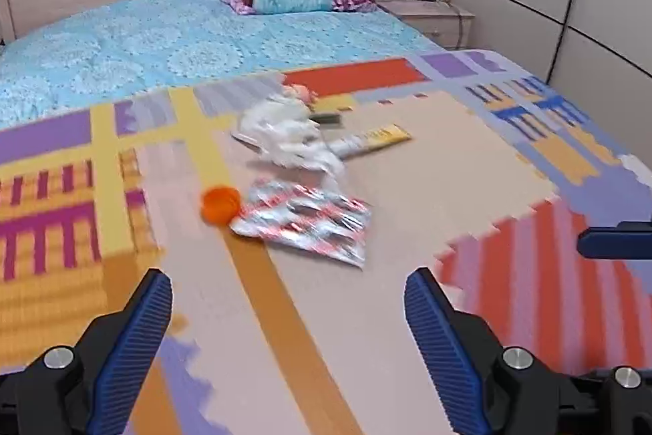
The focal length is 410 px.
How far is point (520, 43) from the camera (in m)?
1.82
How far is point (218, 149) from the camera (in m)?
0.36
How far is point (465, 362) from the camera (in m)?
0.07
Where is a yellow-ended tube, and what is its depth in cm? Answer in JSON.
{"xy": [376, 140], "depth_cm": 37.0}
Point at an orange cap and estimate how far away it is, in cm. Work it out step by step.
Pixel: (220, 202)
Edge pixels: (200, 206), (241, 206)
Size in pixels = 241 − 200 = 41 px
True size ≈ 3.0 cm
Depth = focal length × true size ÷ size in pixels = 410 × 3.0 ÷ 41 = 30.0 cm
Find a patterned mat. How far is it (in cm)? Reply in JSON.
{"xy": [413, 184], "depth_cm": 33.5}
